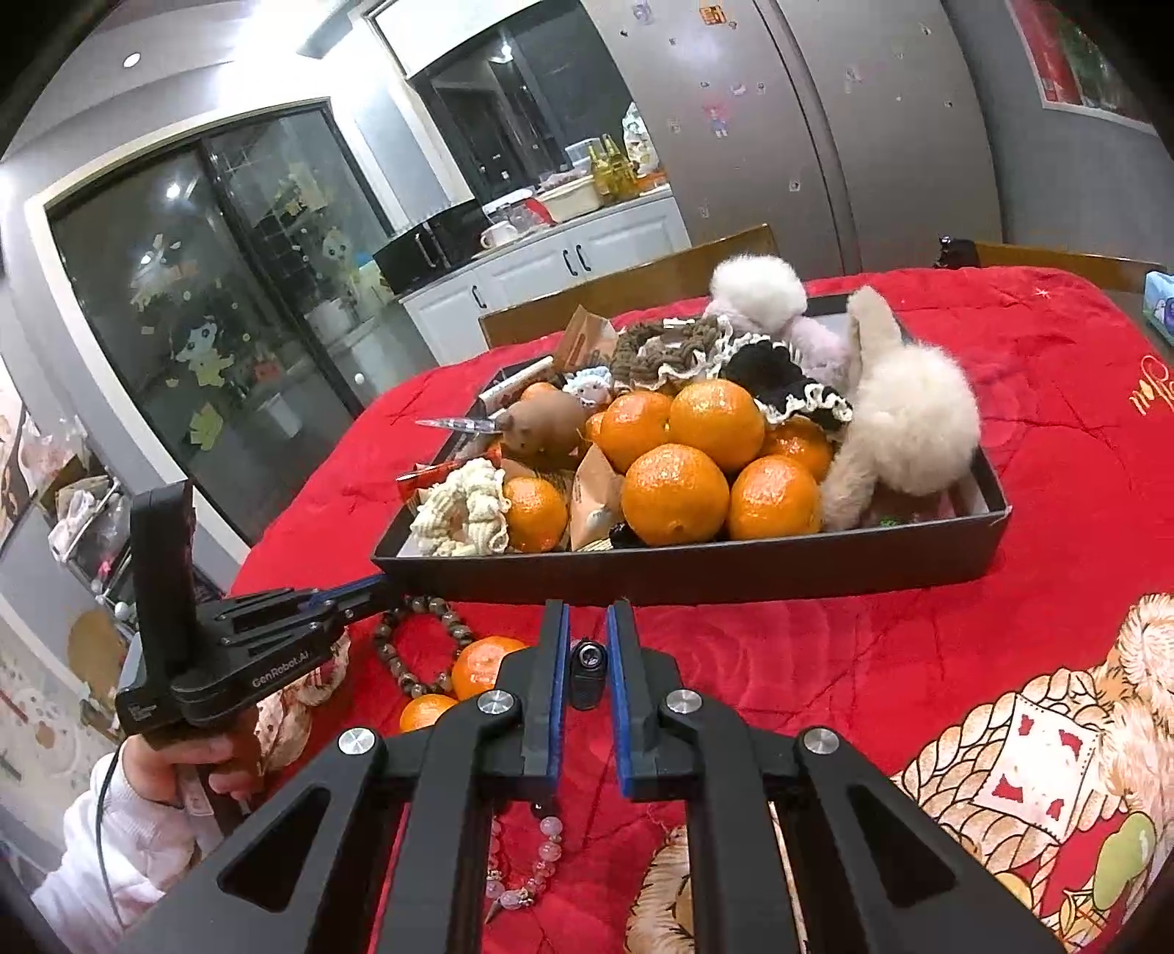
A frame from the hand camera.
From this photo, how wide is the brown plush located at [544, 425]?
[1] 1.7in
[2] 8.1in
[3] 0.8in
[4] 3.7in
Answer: 1
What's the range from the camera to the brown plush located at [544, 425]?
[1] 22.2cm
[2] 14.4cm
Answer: 1
